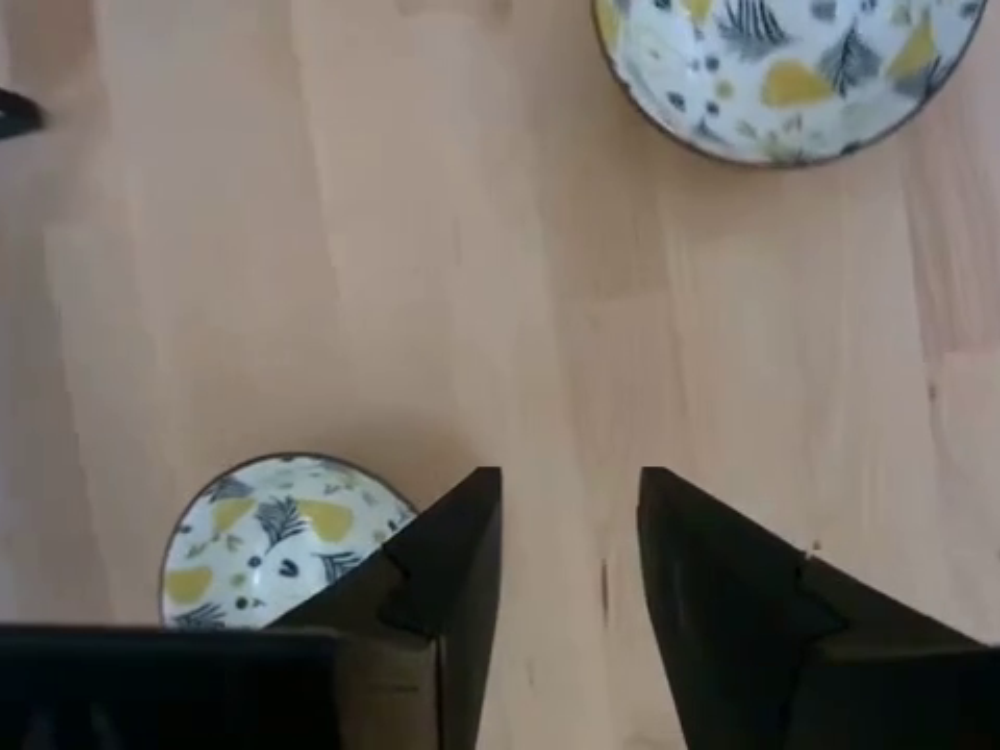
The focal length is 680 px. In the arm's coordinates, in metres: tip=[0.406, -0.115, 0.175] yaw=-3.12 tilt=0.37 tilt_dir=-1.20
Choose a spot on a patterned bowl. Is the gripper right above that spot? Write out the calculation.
Patterned bowl: at (780, 82)
Spot straight below the gripper: (579, 426)
Gap right in the image ~ 0.077 m
Gap up in the image ~ 0.134 m
Image right, in the arm's axes = (cos(yaw), sin(yaw)) = (cos(-3.12), sin(-3.12)) = (-1.000, -0.022)
Image up, in the arm's axes = (-sin(yaw), cos(yaw)) = (0.022, -1.000)
Move = gap right * image right + gap up * image up = 0.077 * (-1.000, -0.022) + 0.134 * (0.022, -1.000) = (-0.074, -0.136) m
Target = tip + move = (0.406, -0.115) + (-0.074, -0.136) = (0.332, -0.251) m
Distance to move = sqrt((-0.074)**2 + (-0.136)**2) = 0.155 m
Lined up (within 0.02 m)? 0.155 >= 0.02, so no
